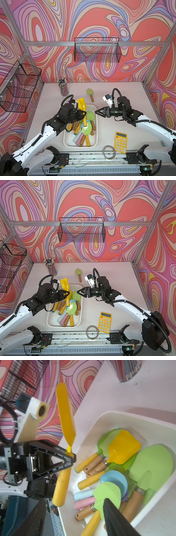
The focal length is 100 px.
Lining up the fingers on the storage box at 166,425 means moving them one hundred seventy millimetres to the right and forty-one millimetres up.
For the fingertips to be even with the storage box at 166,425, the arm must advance one hundred eighteen millimetres.
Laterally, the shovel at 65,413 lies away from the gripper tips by fifteen millimetres to the left.
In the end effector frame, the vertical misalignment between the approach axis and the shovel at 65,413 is sixty-five millimetres up.
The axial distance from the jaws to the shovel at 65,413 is ninety-five millimetres.
